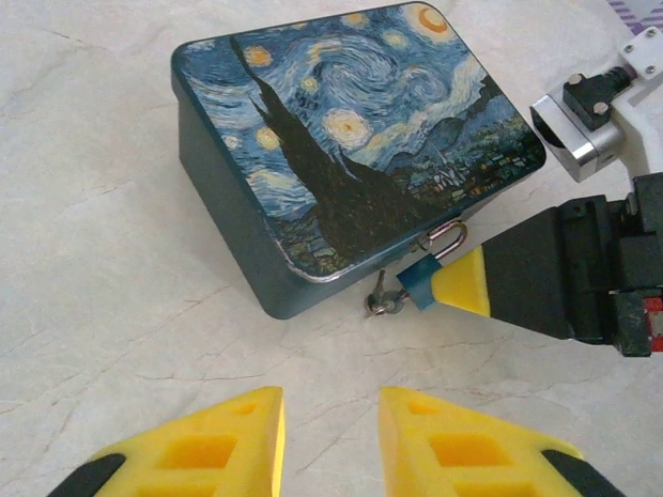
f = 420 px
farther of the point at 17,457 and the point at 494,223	the point at 494,223
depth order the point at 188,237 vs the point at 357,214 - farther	the point at 188,237
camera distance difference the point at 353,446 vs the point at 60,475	1.6 inches
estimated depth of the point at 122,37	10.7 inches
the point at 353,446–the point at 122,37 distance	11.4 inches
